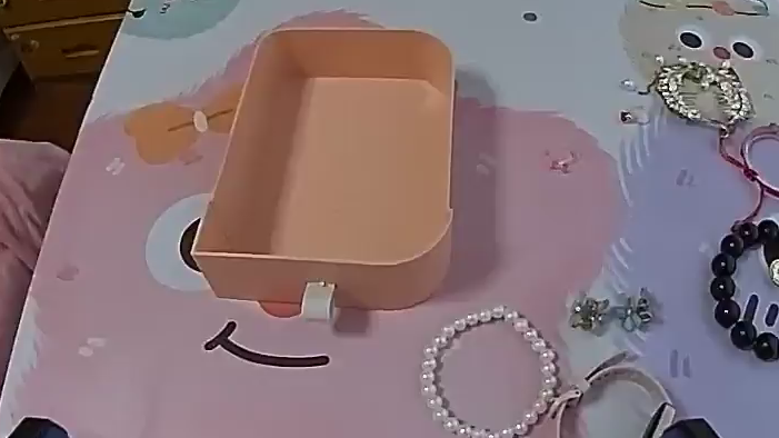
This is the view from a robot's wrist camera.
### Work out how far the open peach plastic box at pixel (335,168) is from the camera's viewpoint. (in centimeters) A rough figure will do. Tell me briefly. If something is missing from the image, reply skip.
Roughly 43 centimeters.

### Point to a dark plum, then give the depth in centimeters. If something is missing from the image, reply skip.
skip

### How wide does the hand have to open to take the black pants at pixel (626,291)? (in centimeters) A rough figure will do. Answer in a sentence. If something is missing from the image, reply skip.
skip

